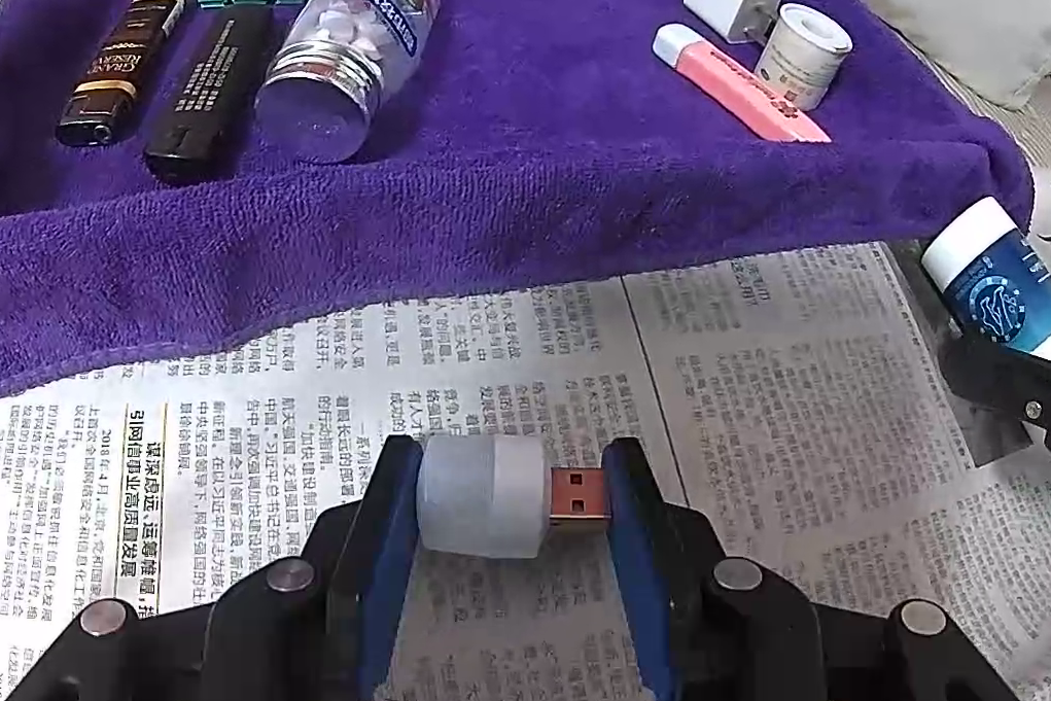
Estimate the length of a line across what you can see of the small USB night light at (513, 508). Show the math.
True size ≈ 2.2 cm
Edges: (513, 435), (513, 558)
Size in the image = 558 - 435 = 123 px
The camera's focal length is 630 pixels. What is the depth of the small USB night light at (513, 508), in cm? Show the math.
Depth = focal length · true size / size in the image = 630 · 2.2 / 123 = 11.3 cm
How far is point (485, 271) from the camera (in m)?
0.146
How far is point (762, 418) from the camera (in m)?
0.145
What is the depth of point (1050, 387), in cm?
12.1
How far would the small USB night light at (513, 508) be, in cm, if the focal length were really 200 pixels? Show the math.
Depth = focal length · true size / size in the image = 200 · 2.2 / 123 = 3.6 cm
